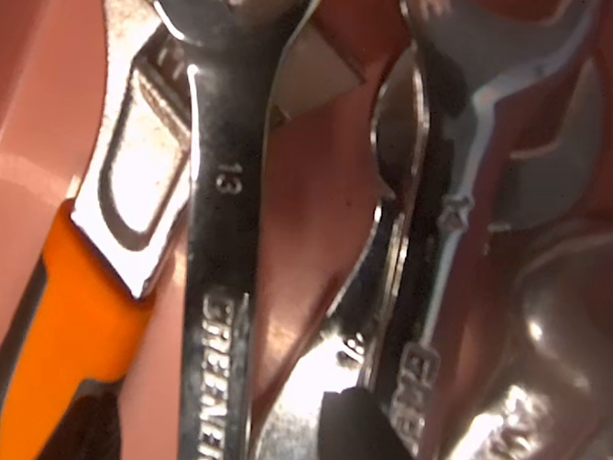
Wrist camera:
depth of the surface at [170, 252]
Round it. Reply in plain English.
Looking through the camera, the surface at [170, 252] is about 11 cm away.

For this image, determine the depth of the surface at [115, 202]. Round it. Reply in plain English.
Seen from the camera, the surface at [115, 202] lies at a depth of 10 cm.

Is the surface at [291, 366] or is the surface at [148, 21] the farther one from the camera? Reply in plain English.
Of the pair the surface at [291, 366] and the surface at [148, 21], the one farther out is the surface at [291, 366].

Give me the depth of the surface at [358, 200]. Round it. Reply in plain English.
The distance between the lens and the surface at [358, 200] is 11 cm.

How far does the surface at [358, 200] sit from the surface at [291, 366]? Round it. Reply in plain English.
Taking depth into account, the surface at [291, 366] and the surface at [358, 200] are 3 cm apart.

Estimate how far from the lens the surface at [9, 125] is. Round it. Reply in plain English.
The camera's distance to the surface at [9, 125] comes out to 11 cm.

